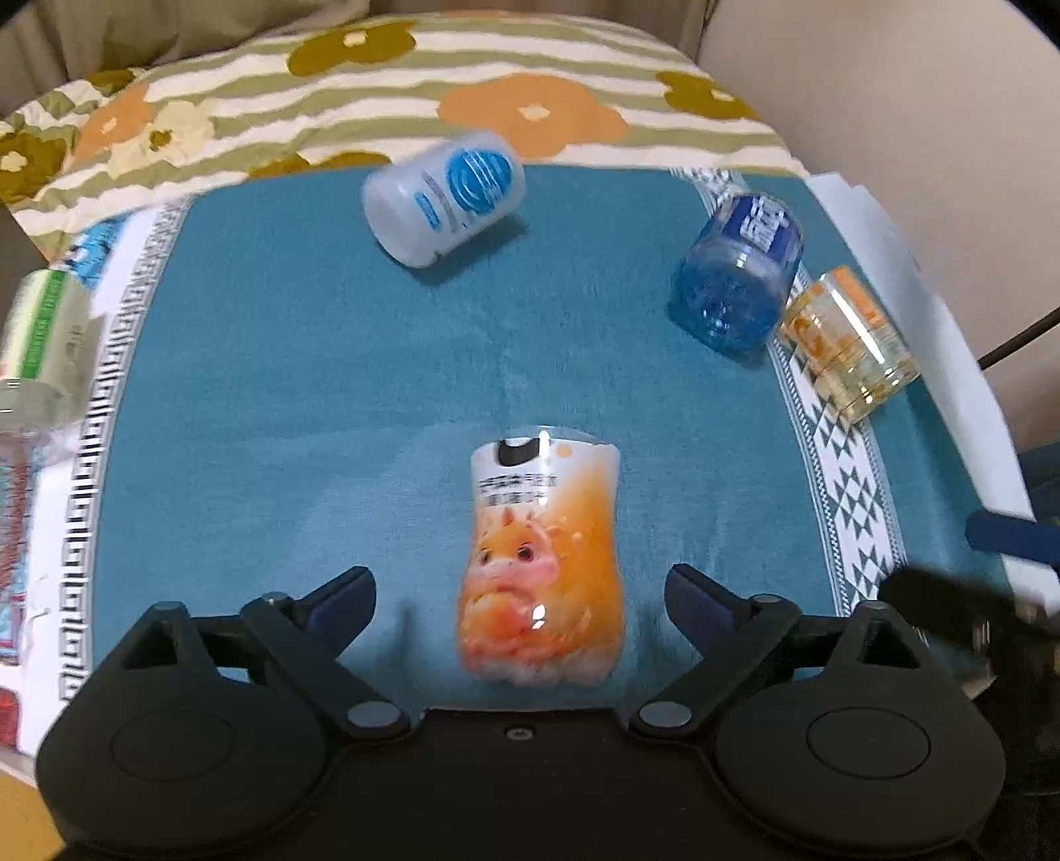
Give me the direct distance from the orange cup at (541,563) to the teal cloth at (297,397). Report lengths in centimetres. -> 16
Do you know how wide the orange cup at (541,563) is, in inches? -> 2
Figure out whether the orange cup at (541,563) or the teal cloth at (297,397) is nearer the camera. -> orange cup
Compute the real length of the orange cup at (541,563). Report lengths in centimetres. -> 8
